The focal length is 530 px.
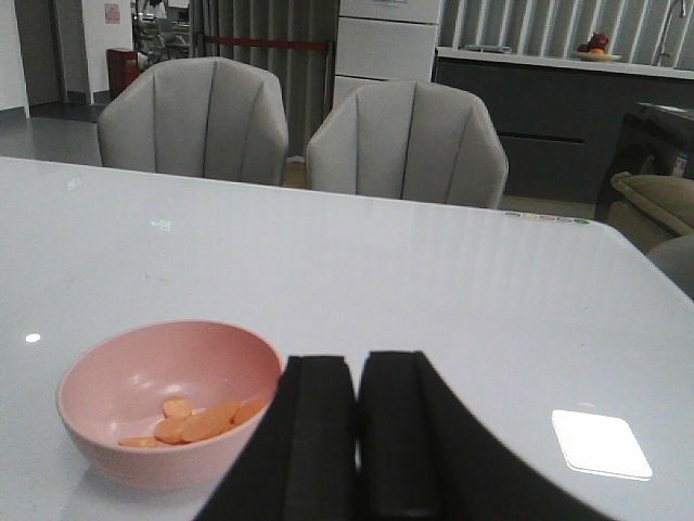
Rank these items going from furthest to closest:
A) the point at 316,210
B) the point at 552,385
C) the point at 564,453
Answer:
the point at 316,210, the point at 552,385, the point at 564,453

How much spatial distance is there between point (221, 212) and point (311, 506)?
749 mm

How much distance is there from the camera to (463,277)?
655 mm

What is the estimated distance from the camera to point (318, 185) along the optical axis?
128.4 centimetres

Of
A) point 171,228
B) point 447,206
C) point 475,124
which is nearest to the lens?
point 171,228

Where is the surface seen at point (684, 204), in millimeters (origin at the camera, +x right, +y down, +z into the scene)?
(867, -111, 1372)

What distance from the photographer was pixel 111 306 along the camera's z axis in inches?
20.71

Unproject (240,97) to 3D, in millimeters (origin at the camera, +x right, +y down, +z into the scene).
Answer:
(-268, -389, 1382)

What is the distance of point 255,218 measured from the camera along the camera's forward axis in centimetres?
78.5

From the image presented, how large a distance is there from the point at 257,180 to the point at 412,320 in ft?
2.912

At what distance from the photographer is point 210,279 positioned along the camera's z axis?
59.5cm

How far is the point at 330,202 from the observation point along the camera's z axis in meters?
0.883

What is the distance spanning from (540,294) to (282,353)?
0.325 m

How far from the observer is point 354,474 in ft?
0.277

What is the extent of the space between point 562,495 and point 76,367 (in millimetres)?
344

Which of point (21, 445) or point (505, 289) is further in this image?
point (505, 289)

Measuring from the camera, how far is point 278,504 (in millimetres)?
75

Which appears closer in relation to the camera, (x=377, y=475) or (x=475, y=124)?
(x=377, y=475)

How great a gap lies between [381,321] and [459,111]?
2.960 ft

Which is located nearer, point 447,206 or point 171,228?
point 171,228

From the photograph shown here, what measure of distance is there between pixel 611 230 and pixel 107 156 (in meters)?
1.144

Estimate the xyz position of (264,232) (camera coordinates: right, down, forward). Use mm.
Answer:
(-111, -21, 738)

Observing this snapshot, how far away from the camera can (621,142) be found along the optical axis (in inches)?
82.06
